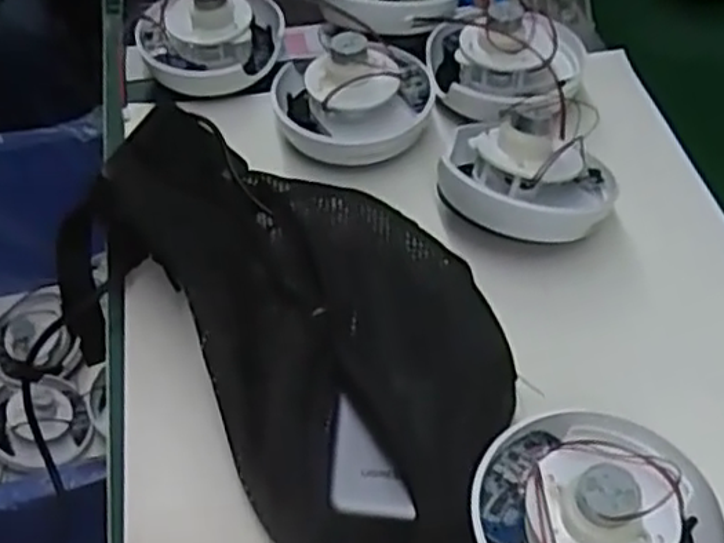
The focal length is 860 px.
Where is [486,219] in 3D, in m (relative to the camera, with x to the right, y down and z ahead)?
(0.069, -0.029, 0.491)

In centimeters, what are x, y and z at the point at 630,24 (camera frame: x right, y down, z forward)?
(23.1, -21.4, 76.9)

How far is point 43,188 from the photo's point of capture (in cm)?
80.4

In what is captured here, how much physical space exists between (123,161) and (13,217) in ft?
1.296

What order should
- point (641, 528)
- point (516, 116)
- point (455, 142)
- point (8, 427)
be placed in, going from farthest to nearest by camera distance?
point (8, 427) → point (455, 142) → point (516, 116) → point (641, 528)

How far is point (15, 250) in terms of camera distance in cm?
87.8

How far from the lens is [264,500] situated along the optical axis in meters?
0.402

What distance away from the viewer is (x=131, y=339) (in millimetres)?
510

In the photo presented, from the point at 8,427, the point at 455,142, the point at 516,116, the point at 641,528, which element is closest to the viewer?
the point at 641,528

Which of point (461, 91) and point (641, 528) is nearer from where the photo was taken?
point (641, 528)

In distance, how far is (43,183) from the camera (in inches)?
31.64

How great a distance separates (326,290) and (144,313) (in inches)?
5.14

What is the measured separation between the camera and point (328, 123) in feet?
1.847

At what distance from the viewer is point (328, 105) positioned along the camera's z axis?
544mm

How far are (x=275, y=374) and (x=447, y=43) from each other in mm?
289

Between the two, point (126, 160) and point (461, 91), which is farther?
point (461, 91)

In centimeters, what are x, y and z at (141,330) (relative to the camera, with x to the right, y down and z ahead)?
(-13.2, 3.5, 50.8)

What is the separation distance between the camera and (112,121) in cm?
74.6

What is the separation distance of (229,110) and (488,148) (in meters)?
0.200

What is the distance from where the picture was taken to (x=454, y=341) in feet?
1.504

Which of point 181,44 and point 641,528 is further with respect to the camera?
point 181,44

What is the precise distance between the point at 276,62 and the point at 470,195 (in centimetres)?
20.9

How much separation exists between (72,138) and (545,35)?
47.9cm
